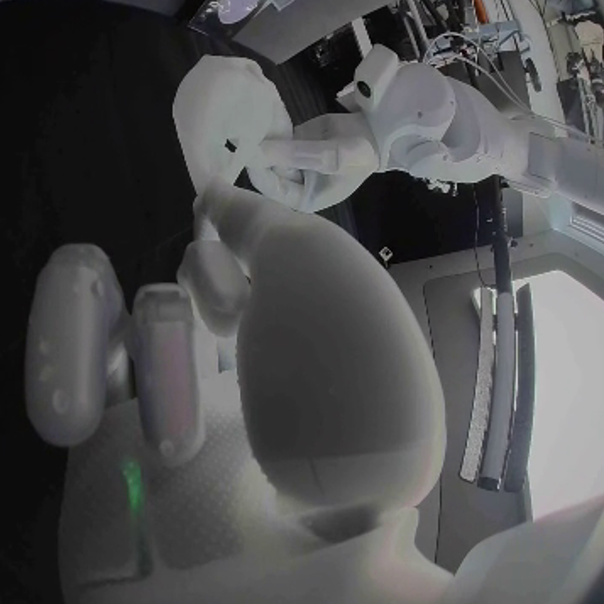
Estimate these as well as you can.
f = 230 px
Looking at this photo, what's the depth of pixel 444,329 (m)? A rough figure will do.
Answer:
Close to 1.82 metres.
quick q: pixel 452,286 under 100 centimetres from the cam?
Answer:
no
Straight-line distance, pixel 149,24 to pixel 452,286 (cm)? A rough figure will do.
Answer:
Approximately 276 centimetres.
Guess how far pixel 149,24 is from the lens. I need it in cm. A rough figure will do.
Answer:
About 39 centimetres from the camera.
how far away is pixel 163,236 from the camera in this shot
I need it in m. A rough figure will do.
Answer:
About 0.53 metres from the camera.
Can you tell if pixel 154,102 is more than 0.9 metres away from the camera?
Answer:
no
